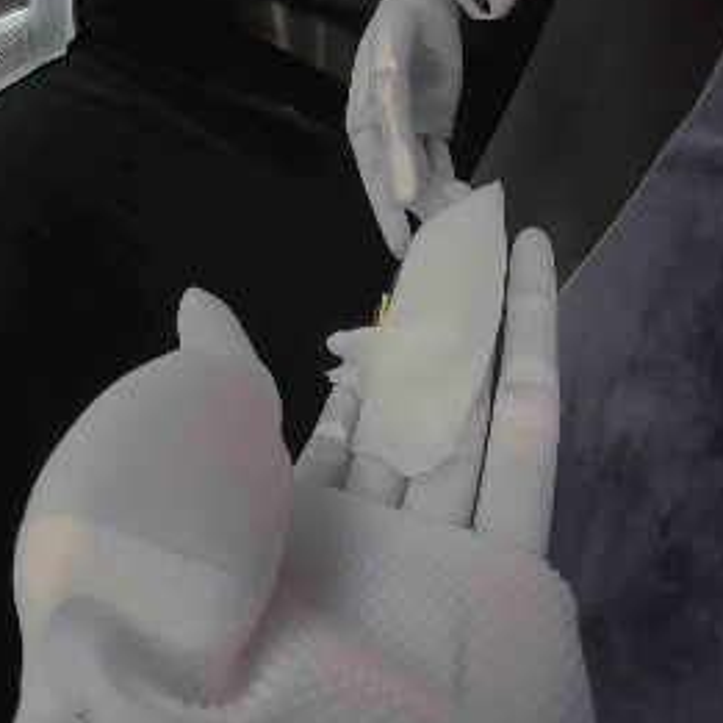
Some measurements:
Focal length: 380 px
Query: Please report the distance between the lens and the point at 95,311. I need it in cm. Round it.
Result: 68 centimeters.
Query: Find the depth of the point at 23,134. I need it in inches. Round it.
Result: 28 inches.
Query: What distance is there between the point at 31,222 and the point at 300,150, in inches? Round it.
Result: 32 inches.
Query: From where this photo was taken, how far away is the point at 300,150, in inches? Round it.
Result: 44 inches.
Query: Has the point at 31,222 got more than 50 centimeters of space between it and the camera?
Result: Yes.
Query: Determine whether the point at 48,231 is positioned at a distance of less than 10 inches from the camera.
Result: No.
